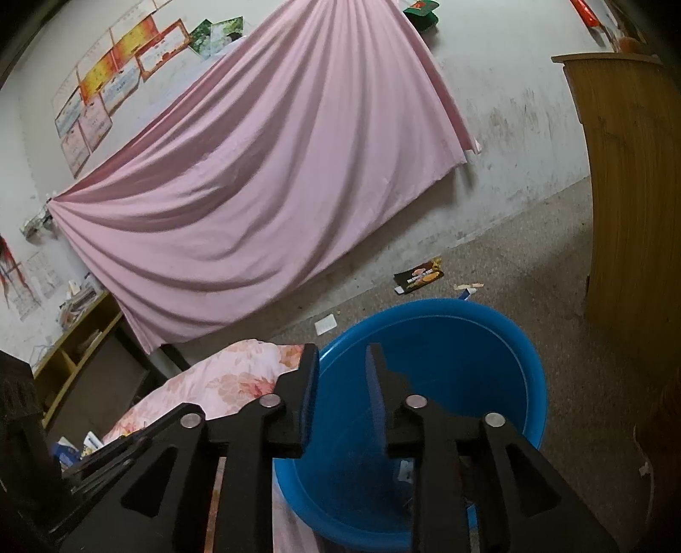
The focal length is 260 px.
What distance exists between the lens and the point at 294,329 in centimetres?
122.9

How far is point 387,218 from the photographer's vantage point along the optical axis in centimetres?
96.9

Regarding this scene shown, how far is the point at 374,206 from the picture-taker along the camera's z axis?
0.938 m

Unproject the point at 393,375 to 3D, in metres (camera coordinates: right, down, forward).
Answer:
(0.022, 0.036, 0.096)

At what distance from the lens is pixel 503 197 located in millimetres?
1037

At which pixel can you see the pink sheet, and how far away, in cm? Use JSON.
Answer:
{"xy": [264, 179], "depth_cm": 88.2}

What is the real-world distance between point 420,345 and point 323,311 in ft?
3.098

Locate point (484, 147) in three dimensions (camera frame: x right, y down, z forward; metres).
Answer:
(0.653, -0.608, 0.918)

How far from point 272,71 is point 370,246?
0.830 meters

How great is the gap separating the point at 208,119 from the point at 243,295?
0.716 m

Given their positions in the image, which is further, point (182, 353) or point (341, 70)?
point (182, 353)

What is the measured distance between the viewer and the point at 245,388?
0.932 ft

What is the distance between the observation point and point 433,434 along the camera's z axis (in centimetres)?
6.4

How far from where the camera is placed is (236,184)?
877 mm

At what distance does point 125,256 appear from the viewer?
876mm

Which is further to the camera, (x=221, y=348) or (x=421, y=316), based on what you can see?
(x=221, y=348)

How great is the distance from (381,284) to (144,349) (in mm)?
1219

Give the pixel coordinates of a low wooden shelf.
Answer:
[72, 345]

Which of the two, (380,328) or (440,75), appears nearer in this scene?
(380,328)
